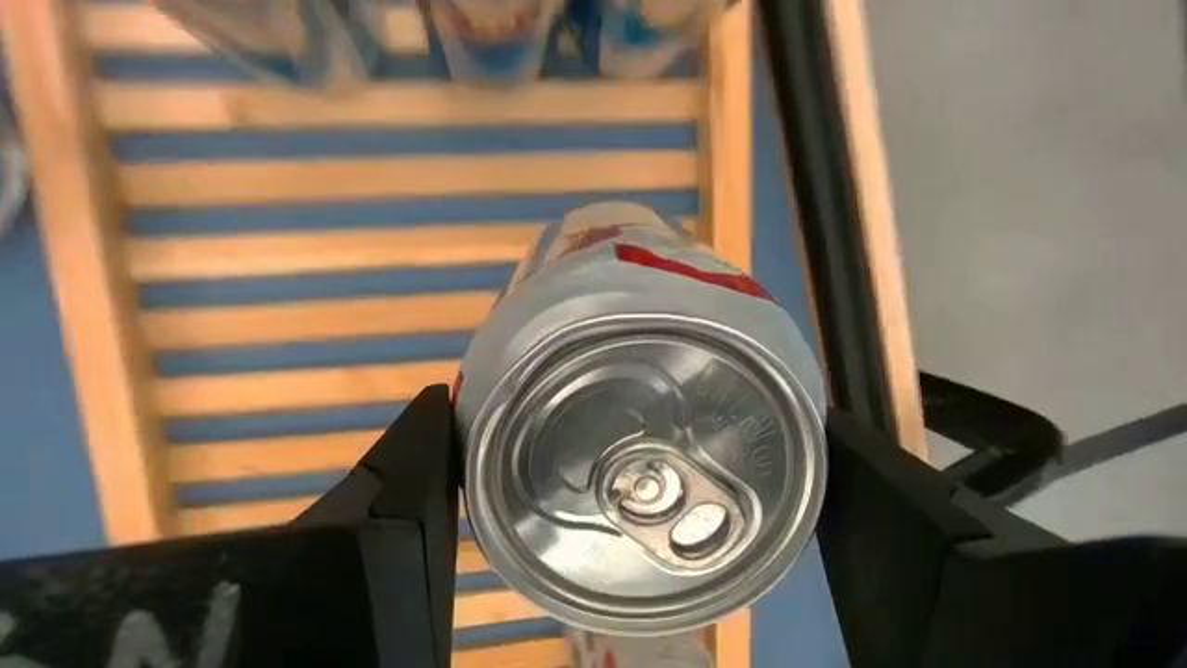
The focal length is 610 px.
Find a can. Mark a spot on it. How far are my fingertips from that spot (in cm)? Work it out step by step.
Where the fingertips would meet: at (655, 440), depth ≈ 10.9 cm
Can: at (640, 388), depth ≈ 9.1 cm
Ahead = object depth − fingertip depth = 9.1 − 10.9 = -1.8 cm
Right of the fingertips ≈ -0.4 cm
Down from the fingertips ≈ -1.1 cm
Distance = √(ahead² + right² + down²) = √((-1.8)² + (-0.4)² + (-1.1)²) = 2.1 cm
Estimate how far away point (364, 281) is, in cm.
23.9
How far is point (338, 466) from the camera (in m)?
0.248
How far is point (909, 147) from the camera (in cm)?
114.5
